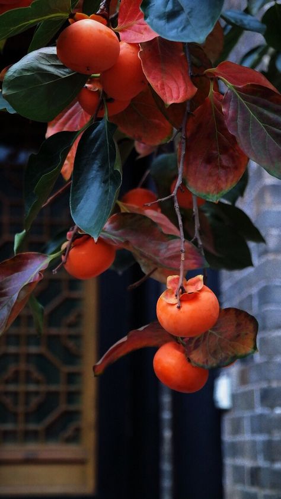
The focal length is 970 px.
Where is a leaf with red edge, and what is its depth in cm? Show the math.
Position in the image: (212, 152)
Edge pixels: (208, 96), (214, 200)
Span in pixels = √((214 − 208)² + (200 − 96)²) = 104 px
Real span ≈ 11.2 cm
Distance = focal length × real span / span in pixels = 970 × 11.2 / 104 = 104.5 cm
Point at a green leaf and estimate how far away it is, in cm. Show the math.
Position in the image: (95, 178)
Edge pixels: (92, 236), (104, 119)
Span in pixels = √((104 − 92)² + (236 − 119)²) = 118 px
Real span ≈ 12.2 cm
Distance = focal length × real span / span in pixels = 970 × 12.2 / 118 = 100.3 cm
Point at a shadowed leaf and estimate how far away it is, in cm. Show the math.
Position in the image: (134, 344)
Edge pixels: (93, 366), (163, 329)
Span in pixels = √((163 − 93)² + (366 − 329)²) = 79 px
Real span ≈ 8.8 cm
Distance = focal length × real span / span in pixels = 970 × 8.8 / 79 = 108.1 cm
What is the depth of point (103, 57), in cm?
93.1
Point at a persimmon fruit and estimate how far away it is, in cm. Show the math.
Position in the image: (189, 313)
Edge pixels: (158, 320), (219, 306)
Span in pixels = √((219 − 158)² + (320 − 306)²) = 63 px
Real span ≈ 6.0 cm
Distance = focal length × real span / span in pixels = 970 × 6.0 / 63 = 92.4 cm
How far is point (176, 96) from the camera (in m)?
0.974
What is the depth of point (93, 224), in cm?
96.7
